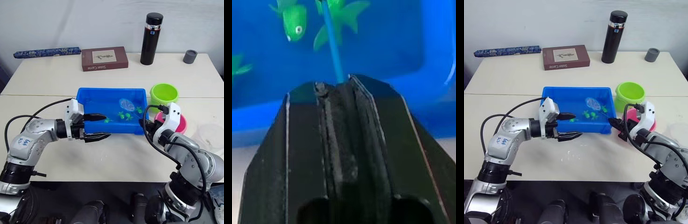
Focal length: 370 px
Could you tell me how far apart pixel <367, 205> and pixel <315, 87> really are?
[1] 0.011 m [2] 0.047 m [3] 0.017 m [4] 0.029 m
[4]
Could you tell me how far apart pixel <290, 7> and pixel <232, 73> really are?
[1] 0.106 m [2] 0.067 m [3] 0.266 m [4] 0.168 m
[2]
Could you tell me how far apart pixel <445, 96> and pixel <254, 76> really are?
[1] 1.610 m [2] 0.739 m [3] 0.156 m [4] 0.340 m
[3]
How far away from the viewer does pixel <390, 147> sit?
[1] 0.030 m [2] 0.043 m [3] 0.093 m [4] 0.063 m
[4]
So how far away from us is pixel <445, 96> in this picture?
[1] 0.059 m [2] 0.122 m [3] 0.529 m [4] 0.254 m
[2]
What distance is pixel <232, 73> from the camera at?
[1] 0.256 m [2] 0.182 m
[1]
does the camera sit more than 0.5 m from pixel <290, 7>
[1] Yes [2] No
[2]
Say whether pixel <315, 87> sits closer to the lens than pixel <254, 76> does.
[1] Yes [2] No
[1]
